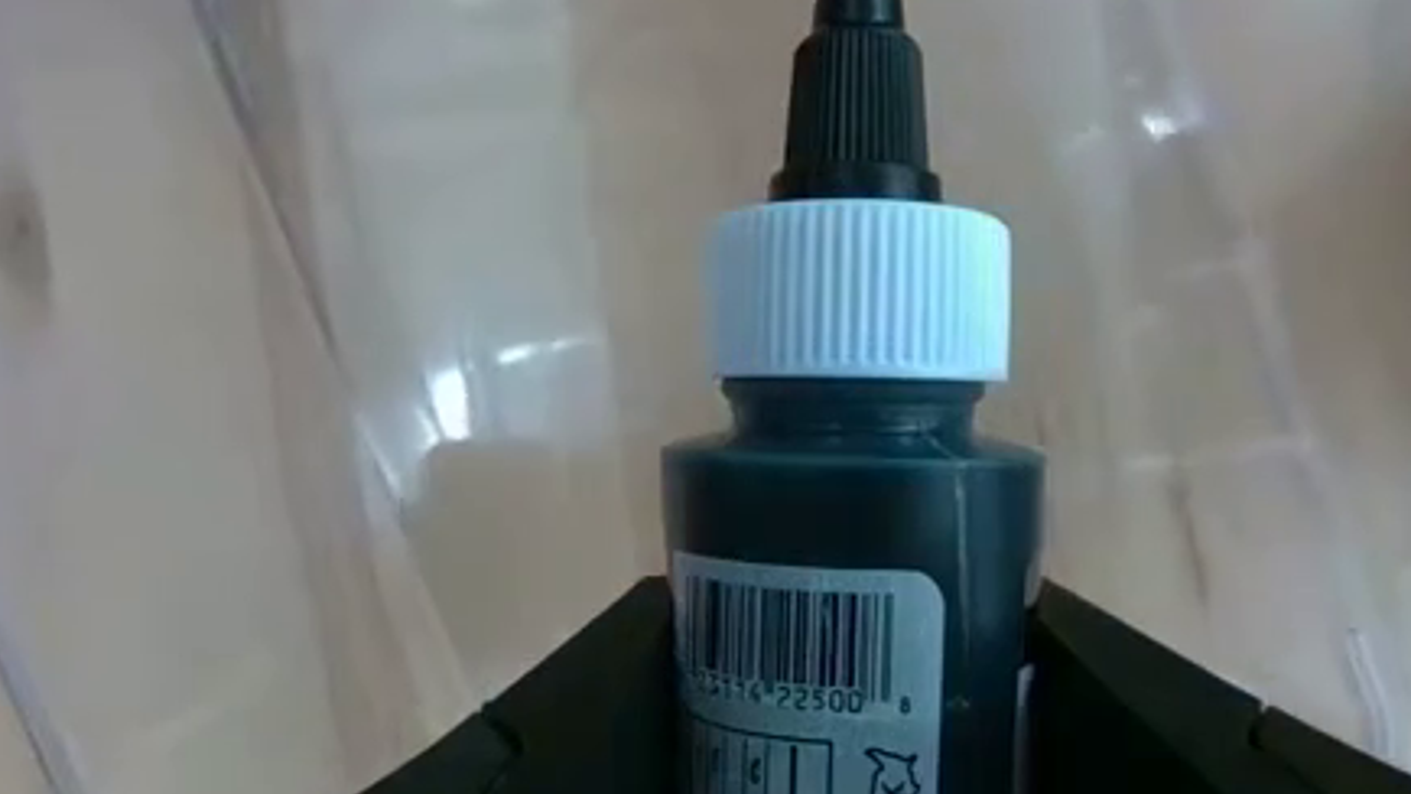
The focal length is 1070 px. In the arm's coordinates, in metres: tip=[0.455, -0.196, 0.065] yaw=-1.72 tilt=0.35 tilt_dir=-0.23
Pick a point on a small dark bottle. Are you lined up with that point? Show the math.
Small dark bottle: at (846, 509)
Spot straight below the gripper: (859, 638)
Gap right in the picture ≈ -0.002 m
Gap up in the picture ≈ 0.014 m
Picture right, in the arm's axes = (cos(yaw), sin(yaw)) = (cos(-1.72), sin(-1.72)) = (-0.149, -0.989)
Picture up, in the arm's axes = (-sin(yaw), cos(yaw)) = (0.989, -0.149)
Move = gap right × picture right + gap up × picture up = -0.002 × (-0.149, -0.989) + 0.014 × (0.989, -0.149) = (0.014, 0.000) m
Target = tip + move = (0.455, -0.196) + (0.014, 0.000) = (0.469, -0.196) m
Length of the move = √(0.014² + 0.000²) = 0.014 m
Lined up (within 0.02 m)? 0.014 < 0.02, so yes
